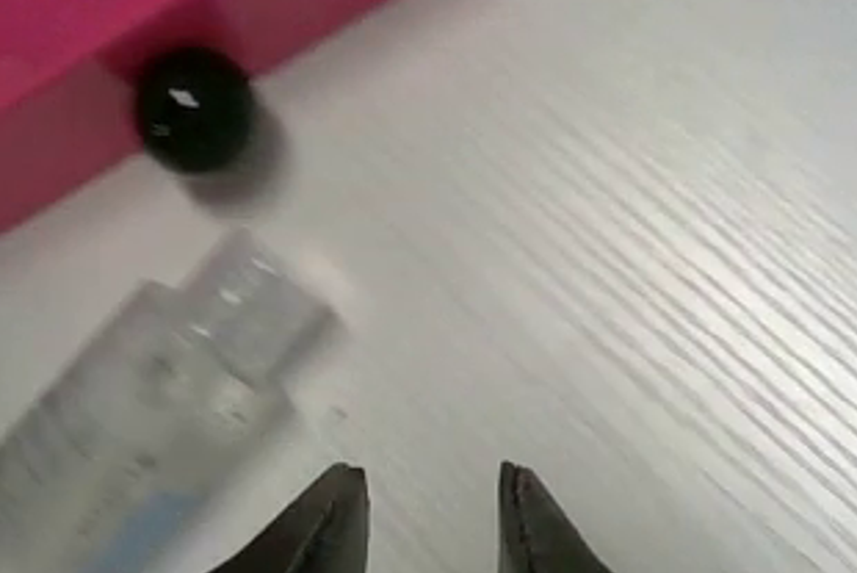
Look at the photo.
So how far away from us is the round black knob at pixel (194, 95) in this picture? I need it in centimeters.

roughly 24.3 centimeters

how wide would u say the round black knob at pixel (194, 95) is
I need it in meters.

roughly 0.027 meters

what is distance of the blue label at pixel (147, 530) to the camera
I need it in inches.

roughly 10.5 inches

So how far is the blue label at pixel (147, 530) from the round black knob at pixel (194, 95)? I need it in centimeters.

roughly 10.5 centimeters

